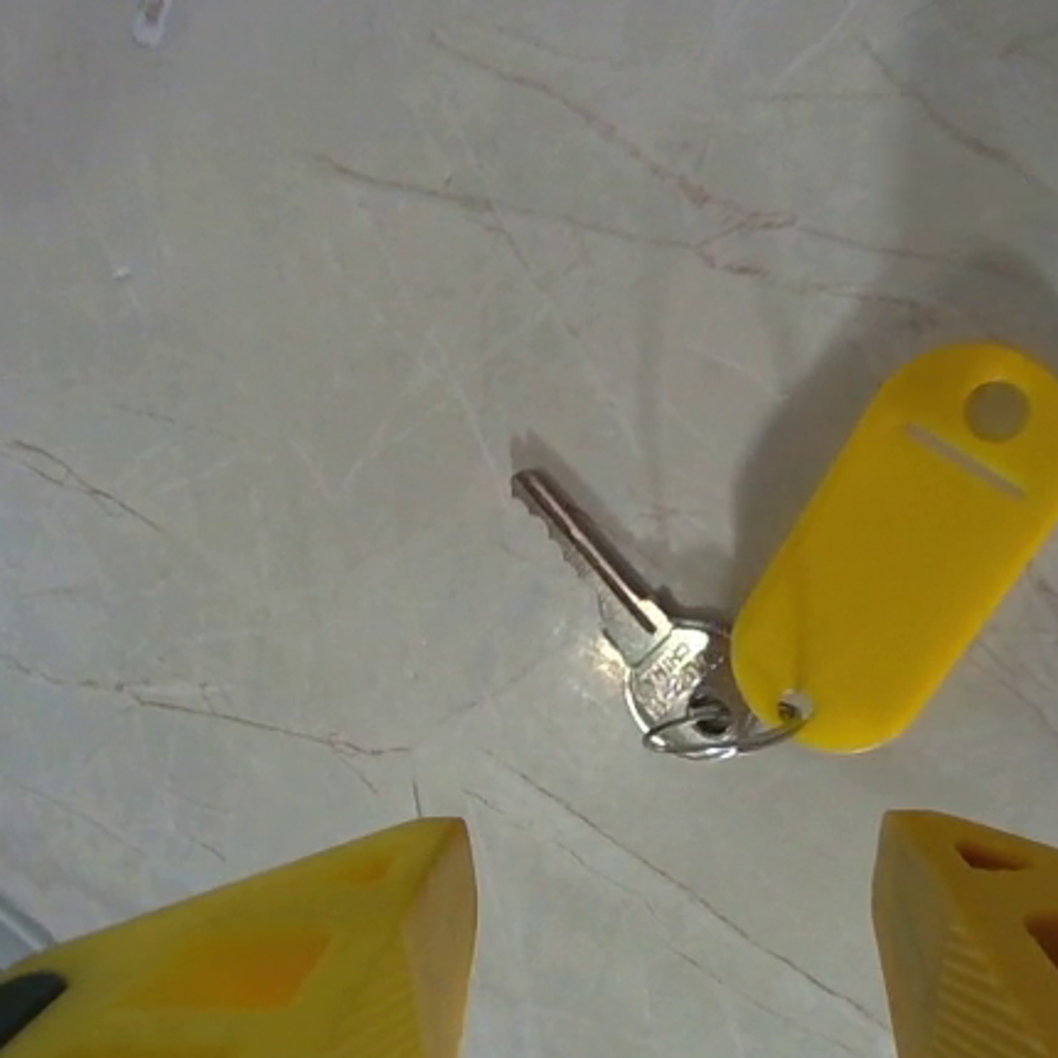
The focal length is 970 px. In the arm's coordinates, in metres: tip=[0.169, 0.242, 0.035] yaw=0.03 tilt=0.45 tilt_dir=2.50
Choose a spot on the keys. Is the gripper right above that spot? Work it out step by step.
Keys: at (867, 579)
Where the gripper would land: (746, 758)
Error right in the picture ≈ 0.015 m
Error up in the picture ≈ 0.026 m
Picture right, in the arm's axes = (cos(yaw), sin(yaw)) = (cos(0.03), sin(0.03)) = (1.000, 0.030)
Picture up, in the arm's axes = (-sin(yaw), cos(yaw)) = (-0.030, 1.000)
Move = error right × picture right + error up × picture up = 0.015 × (1.000, 0.030) + 0.026 × (-0.030, 1.000) = (0.014, 0.026) m
Goal = tip + move = (0.169, 0.242) + (0.014, 0.026) = (0.183, 0.268) m
Length of the move = √(0.014² + 0.026²) = 0.030 m
Lined up (within 0.02 m)? 0.030 ≥ 0.02, so no
